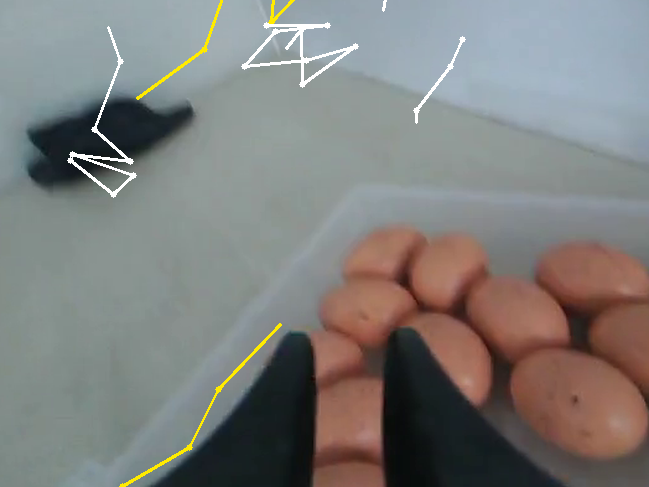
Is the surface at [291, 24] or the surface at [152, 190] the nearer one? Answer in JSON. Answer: {"value": "surface at [152, 190]"}
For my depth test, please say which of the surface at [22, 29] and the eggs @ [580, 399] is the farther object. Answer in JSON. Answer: {"value": "surface at [22, 29]"}
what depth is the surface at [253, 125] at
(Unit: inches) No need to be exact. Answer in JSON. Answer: {"value_in": 27}
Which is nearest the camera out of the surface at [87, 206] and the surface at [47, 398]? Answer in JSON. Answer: {"value": "surface at [47, 398]"}
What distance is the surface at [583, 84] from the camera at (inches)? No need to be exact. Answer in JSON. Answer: {"value_in": 17}
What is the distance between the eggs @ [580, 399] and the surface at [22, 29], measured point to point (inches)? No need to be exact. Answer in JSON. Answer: {"value_in": 29}
